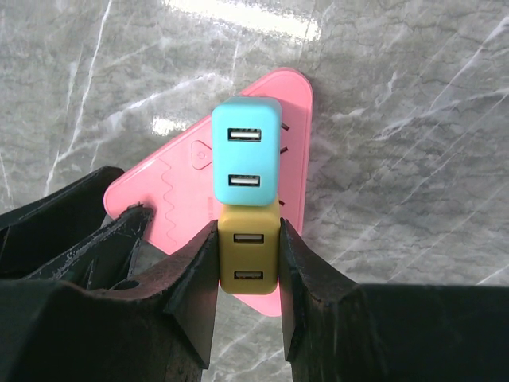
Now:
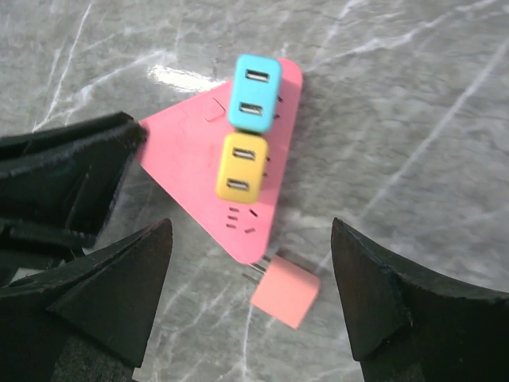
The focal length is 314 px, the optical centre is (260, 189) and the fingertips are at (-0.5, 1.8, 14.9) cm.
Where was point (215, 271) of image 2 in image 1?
[277, 327]
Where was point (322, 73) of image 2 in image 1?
[444, 121]
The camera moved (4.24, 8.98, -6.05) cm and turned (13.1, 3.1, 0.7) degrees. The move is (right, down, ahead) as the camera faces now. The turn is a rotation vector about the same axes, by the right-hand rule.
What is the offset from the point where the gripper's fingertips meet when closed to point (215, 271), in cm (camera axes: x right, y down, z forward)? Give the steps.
Match in image 1: (277, 327)
Lens distortion: small
Without the rotation = (277, 327) rotated by (-13.1, -3.1, -0.7) degrees = (264, 424)
Parallax in y = 424 - 271 = 153 px
Pixels from centre = 424 - 189 = 235 px
Depth = (focal length * move down - pixels from centre * move ahead) / parallax = (314 * 8.98 - 235 * (-6.05)) / 153 = (2819.72 - (-1421.75)) / 153 = 4241.47 / 153 = 27.7 cm
Right of the camera = (x - centre x) * depth / focal length = (215 - 260) * 27.7 / 314 = -4.0 cm
Down from the camera = (y - centre y) * depth / focal length = (271 - 189) * 27.7 / 314 = 7.2 cm
Offset = (right, down, depth) - fingertips = (-4.0, 7.2, 27.7) - (-0.5, 1.8, 14.9) = (-3.5, 5.4, 12.8) cm
Between the fingers? no
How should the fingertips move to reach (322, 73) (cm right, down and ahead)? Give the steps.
Match in image 1: (444, 121)
Lens distortion: small
Without the rotation = (444, 121) rotated by (-13.1, -3.1, -0.7) degrees = (418, 193)
Parallax in y = 193 - 73 = 120 px
Pixels from centre = 193 - 189 = 4 px
Depth = (focal length * move down - pixels from centre * move ahead) / parallax = (314 * 8.98 - 4 * (-6.05)) / 120 = (2819.72 - (-24.2)) / 120 = 2843.92 / 120 = 23.7 cm
Right of the camera = (x - centre x) * depth / focal length = (322 - 260) * 23.7 / 314 = 4.7 cm
Down from the camera = (y - centre y) * depth / focal length = (73 - 189) * 23.7 / 314 = -8.8 cm
Offset = (right, down, depth) - fingertips = (4.7, -8.8, 23.7) - (-0.5, 1.8, 14.9) = (5.2, -10.6, 8.8) cm
Between the fingers? no
